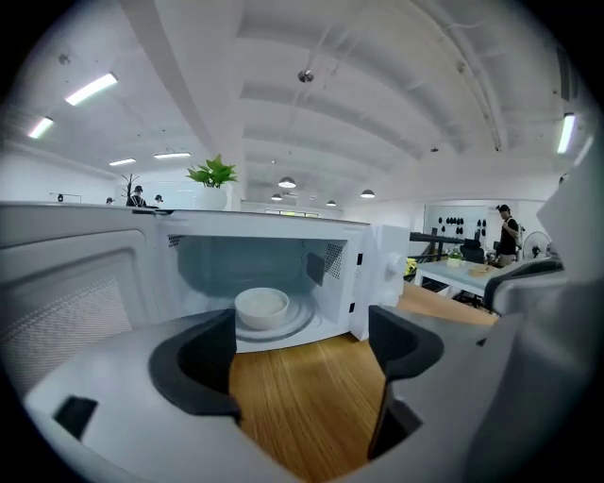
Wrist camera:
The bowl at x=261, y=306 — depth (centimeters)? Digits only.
26.3
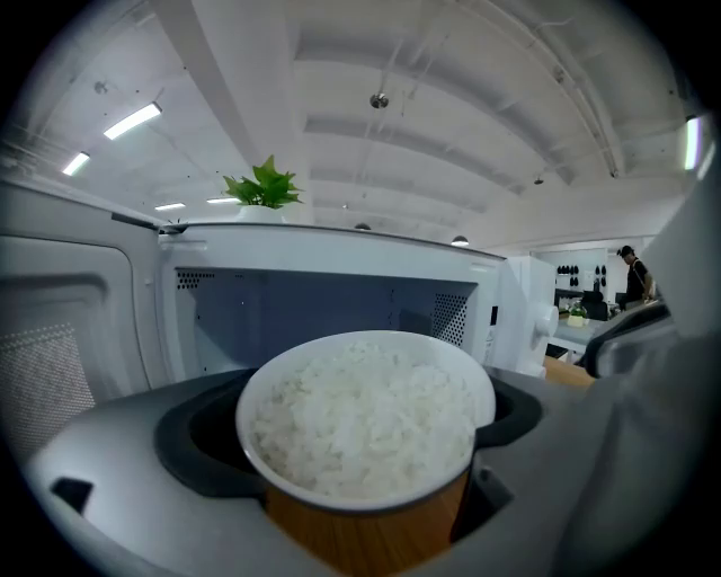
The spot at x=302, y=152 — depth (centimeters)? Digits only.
245.6
